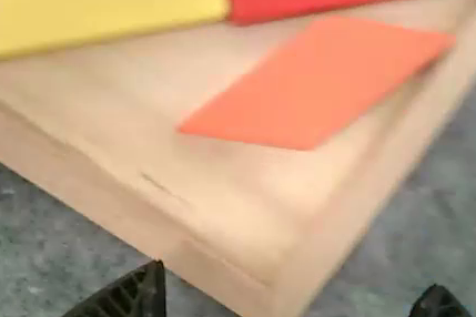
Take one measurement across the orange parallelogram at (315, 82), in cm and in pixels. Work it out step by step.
Actual size ≈ 2.7 cm
Opposite edges: (287, 44), (347, 125)
Size in pixels = √((347 − 287)² + (125 − 44)²) = 101 px
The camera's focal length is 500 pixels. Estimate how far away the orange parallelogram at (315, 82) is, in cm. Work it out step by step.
Depth = focal length × actual size ÷ size in pixels = 500 × 2.7 ÷ 101 = 13.4 cm
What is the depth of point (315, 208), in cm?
13.9
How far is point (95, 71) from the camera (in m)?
0.130
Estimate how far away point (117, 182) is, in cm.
13.4
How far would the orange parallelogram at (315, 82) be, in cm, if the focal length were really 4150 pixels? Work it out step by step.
Depth = focal length × actual size ÷ size in pixels = 4150 × 2.7 ÷ 101 = 110.9 cm
